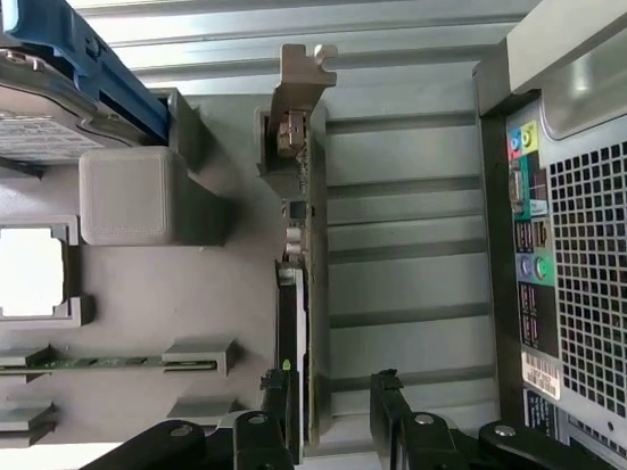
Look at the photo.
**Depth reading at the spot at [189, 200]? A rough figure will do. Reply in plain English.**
The distance from the camera to the spot at [189, 200] is 6 in.

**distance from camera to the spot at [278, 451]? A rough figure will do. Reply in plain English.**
The distance between the lens and the spot at [278, 451] is 3 in.

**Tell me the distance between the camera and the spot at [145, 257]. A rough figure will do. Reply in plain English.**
From the viewpoint of this photo, the spot at [145, 257] is 11 in away.

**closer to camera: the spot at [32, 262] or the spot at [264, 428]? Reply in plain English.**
Of the spot at [32, 262] and the spot at [264, 428], the one in front from the camera's view is the spot at [264, 428].

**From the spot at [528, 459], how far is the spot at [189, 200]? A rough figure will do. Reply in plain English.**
In the real scene, the spot at [528, 459] and the spot at [189, 200] are separated by 5 in, point to point.

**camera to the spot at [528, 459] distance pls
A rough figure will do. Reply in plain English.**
By my estimate, the spot at [528, 459] is 4 in from the camera.

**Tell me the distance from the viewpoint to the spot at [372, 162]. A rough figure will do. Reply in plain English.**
From where the picture was taken, the spot at [372, 162] is about 11 in away.

